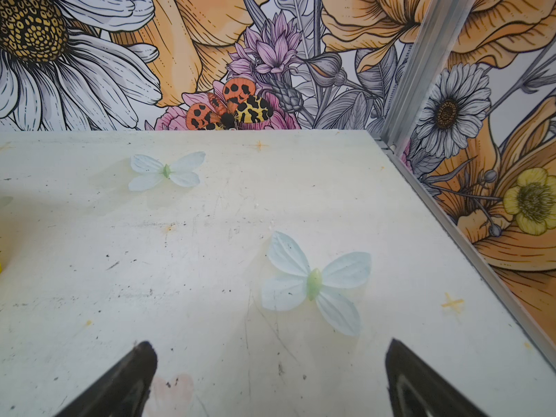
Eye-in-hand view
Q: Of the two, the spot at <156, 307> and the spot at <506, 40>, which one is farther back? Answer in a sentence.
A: My answer is the spot at <506, 40>.
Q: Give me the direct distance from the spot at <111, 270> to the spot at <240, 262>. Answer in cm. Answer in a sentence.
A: I get 11.6 centimetres.
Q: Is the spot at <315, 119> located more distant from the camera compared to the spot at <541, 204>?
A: Yes
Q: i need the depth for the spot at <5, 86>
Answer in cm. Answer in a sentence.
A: It's roughly 34.3 centimetres from the lens.
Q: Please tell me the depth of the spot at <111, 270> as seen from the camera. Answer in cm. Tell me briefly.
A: 20.5 centimetres from the camera.
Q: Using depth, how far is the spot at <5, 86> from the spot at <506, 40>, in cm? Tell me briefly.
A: Around 66.3 centimetres.
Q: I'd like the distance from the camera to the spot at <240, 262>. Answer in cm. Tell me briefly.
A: About 22.0 centimetres from the camera.
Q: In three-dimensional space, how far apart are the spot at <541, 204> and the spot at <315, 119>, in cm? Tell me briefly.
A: Close to 30.9 centimetres.
